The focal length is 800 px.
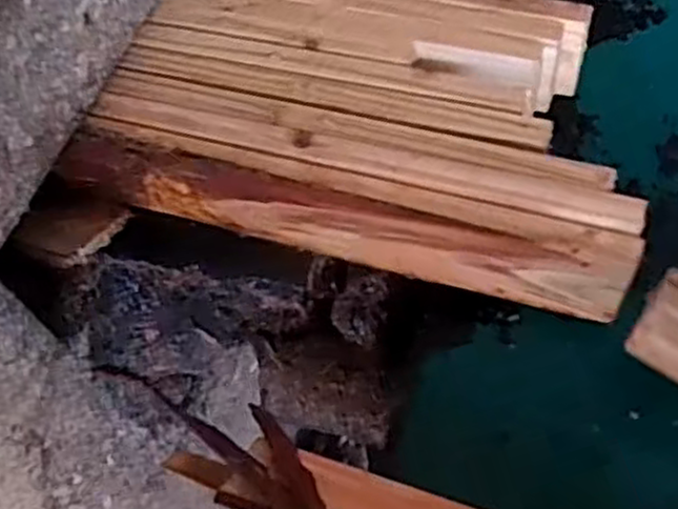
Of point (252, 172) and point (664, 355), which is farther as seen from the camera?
point (252, 172)

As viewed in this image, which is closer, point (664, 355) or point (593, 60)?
point (664, 355)

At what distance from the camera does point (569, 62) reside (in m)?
0.58

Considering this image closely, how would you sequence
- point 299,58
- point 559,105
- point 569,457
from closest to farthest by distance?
point 569,457, point 299,58, point 559,105

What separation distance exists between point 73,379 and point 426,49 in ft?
1.11

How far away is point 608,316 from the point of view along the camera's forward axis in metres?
0.50

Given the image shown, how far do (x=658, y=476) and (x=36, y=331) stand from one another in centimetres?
40.0

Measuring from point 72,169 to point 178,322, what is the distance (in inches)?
5.71

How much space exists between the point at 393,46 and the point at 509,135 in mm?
109

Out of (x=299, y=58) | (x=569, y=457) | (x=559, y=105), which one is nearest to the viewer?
(x=569, y=457)

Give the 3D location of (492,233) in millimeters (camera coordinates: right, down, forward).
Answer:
(93, -12, 479)

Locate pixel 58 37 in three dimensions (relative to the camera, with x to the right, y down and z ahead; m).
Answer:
(-0.165, -0.128, 0.481)

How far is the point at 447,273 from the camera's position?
0.53 metres

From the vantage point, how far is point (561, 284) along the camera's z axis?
48.7 cm

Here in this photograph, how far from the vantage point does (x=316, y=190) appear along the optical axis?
49.9 cm

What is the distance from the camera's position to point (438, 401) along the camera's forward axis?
51.7 centimetres

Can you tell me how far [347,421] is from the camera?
0.62m

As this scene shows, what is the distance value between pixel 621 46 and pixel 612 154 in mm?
115

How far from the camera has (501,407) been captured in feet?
1.66

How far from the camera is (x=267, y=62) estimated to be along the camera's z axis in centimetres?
55.3

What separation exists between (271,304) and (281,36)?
18.9 centimetres

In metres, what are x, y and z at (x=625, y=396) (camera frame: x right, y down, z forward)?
(0.182, 0.091, 0.498)

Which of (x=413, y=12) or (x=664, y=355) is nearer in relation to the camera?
(x=664, y=355)
